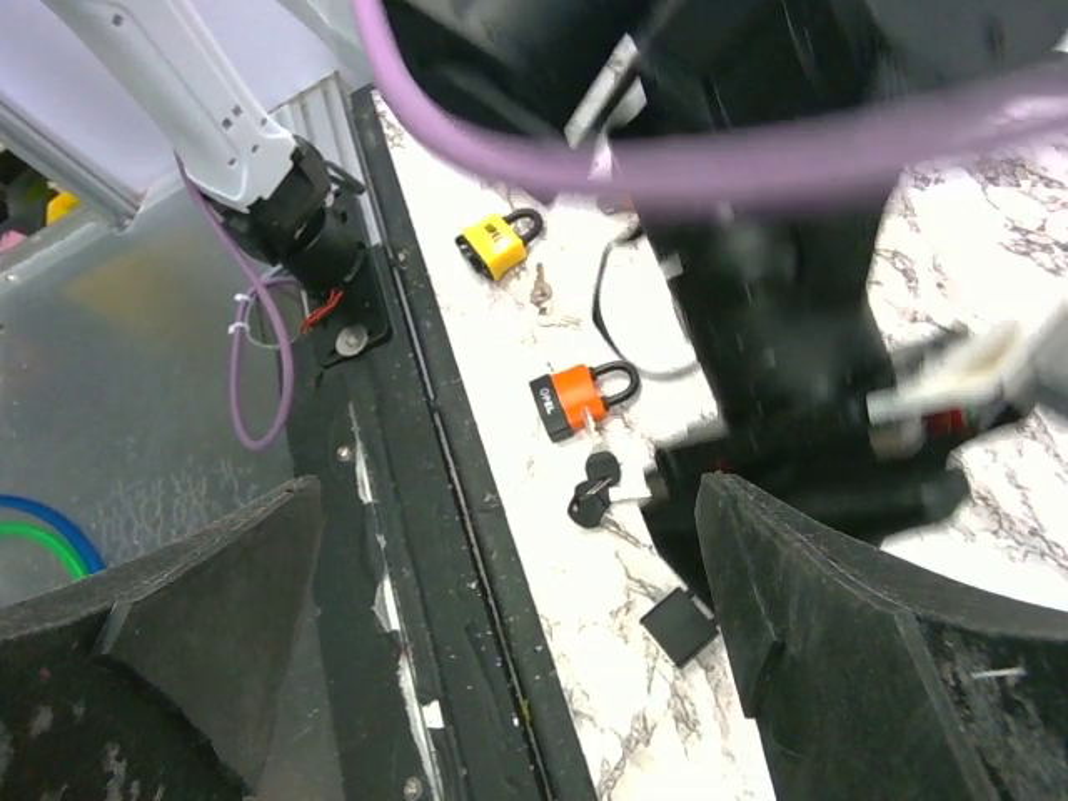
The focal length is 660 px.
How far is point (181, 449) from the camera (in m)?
0.578
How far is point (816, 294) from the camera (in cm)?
18.6
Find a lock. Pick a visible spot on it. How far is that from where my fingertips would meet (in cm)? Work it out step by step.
Where the fingertips would meet: at (513, 491), depth ≈ 14.9 cm
Lock: at (494, 246), depth ≈ 51.5 cm
Forward = object depth - fingertip depth = 51.5 - 14.9 = 36.6 cm
Right of the fingertips ≈ -2.9 cm
Down from the fingertips ≈ -14.5 cm
Total distance = √(forward² + right² + down²) = √(36.6² + (-2.9)² + (-14.5)²) = 39.5 cm
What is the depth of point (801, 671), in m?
0.095
